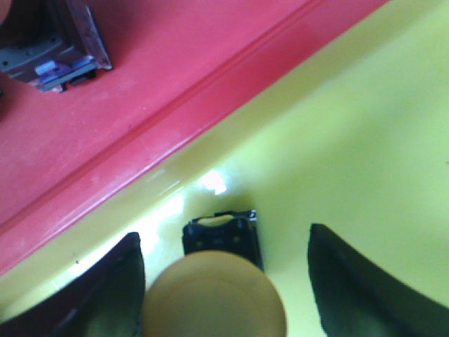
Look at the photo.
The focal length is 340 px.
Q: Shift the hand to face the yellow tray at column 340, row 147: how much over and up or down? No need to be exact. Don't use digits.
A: right fifty millimetres and up twenty-one millimetres
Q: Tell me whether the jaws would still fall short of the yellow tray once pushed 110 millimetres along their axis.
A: no
